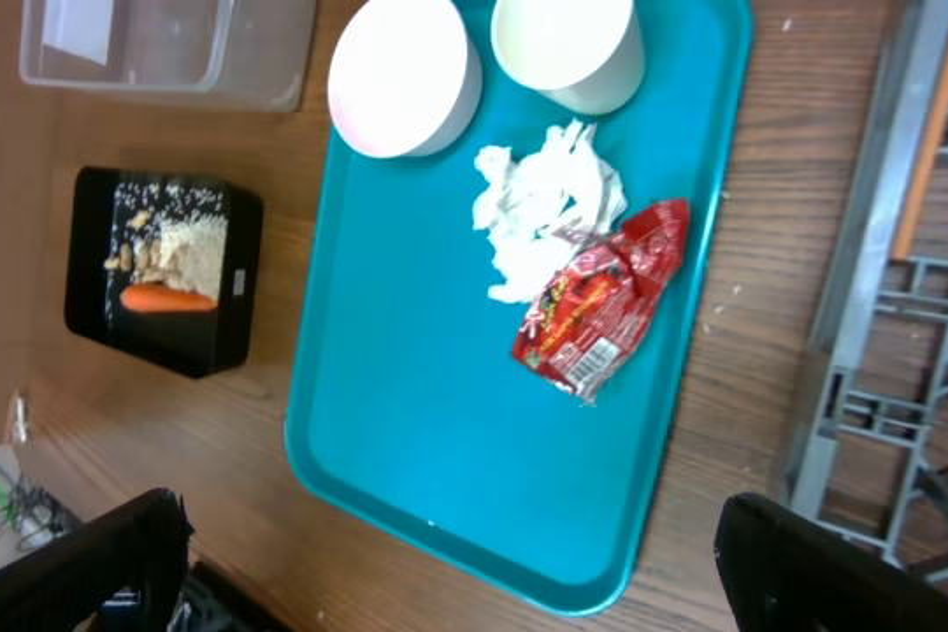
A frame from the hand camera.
* **max dimension of the red wrapper at (587,322):** 12.4 centimeters.
* **further back: the carrot at (146,297) or the red wrapper at (587,322):** The carrot.
* **the white tissue at (524,209) camera distance:** 36.6 centimeters.
* **the black tray at (197,343) depth:** 57.8 centimeters.
* **true width of the red wrapper at (587,322):** 5.9 centimeters.
